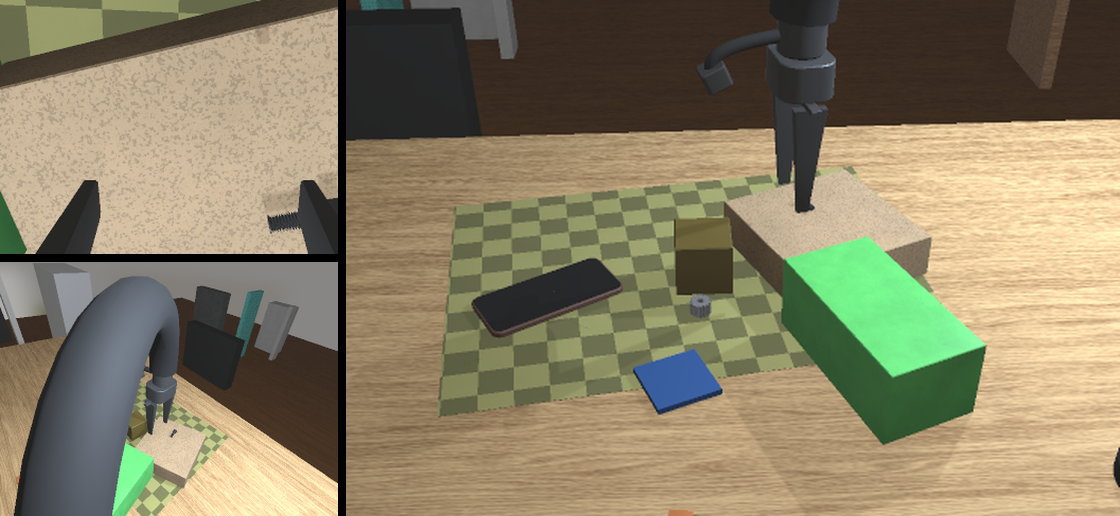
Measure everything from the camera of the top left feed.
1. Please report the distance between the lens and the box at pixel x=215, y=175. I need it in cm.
approximately 20.5 cm
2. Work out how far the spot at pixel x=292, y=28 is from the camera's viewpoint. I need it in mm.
approximately 180 mm
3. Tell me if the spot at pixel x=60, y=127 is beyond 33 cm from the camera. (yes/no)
no
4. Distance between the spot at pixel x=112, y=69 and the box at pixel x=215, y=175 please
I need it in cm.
approximately 5.9 cm
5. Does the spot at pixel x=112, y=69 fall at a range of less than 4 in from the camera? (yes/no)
no
